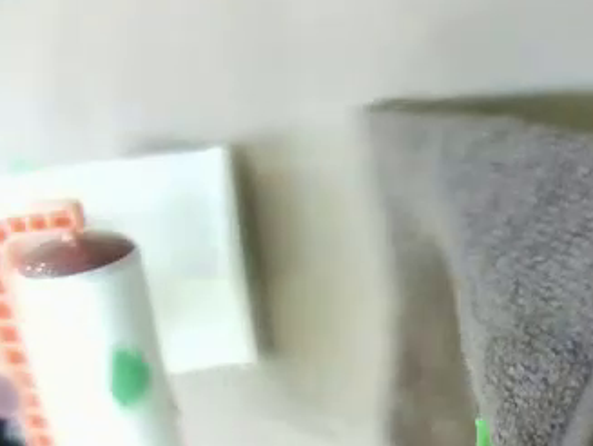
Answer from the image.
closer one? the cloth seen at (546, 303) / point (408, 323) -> The cloth seen at (546, 303) sits closer.
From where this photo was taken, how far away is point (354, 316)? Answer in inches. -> Maybe 10.7 inches.
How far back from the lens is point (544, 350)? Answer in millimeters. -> 116 millimeters, roughly.
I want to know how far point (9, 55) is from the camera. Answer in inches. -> I'd estimate 20.7 inches.
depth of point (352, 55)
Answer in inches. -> 9.6 inches.
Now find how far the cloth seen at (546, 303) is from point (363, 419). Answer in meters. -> The distance is about 0.175 meters.
